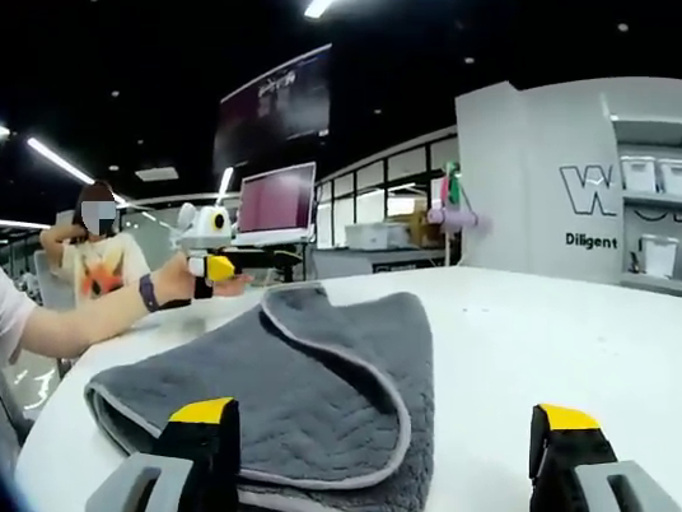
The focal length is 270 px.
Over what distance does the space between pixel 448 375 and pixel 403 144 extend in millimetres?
4644

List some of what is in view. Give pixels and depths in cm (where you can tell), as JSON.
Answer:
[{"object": "monitor", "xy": [275, 204], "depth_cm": 93.3}, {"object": "white table", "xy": [619, 362]}]

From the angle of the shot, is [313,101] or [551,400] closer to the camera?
[551,400]

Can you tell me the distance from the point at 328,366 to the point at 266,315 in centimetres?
14.3

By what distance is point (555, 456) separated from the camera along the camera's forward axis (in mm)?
46

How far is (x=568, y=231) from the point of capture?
71.87 inches

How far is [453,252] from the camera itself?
8.886 ft

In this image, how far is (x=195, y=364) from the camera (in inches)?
7.47

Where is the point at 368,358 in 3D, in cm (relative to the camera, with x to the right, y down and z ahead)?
(2.0, 7.9, 19.6)

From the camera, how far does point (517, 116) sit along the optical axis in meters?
2.063

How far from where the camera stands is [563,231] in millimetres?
1871

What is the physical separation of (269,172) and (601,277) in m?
2.631

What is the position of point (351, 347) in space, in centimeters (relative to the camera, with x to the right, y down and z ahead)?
(0.8, 7.6, 21.8)

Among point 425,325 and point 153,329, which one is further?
point 153,329

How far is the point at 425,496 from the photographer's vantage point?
7.4 cm

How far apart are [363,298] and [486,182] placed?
248.8cm

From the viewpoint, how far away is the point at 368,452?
0.302 ft

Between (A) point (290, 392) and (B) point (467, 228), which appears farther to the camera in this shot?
(B) point (467, 228)
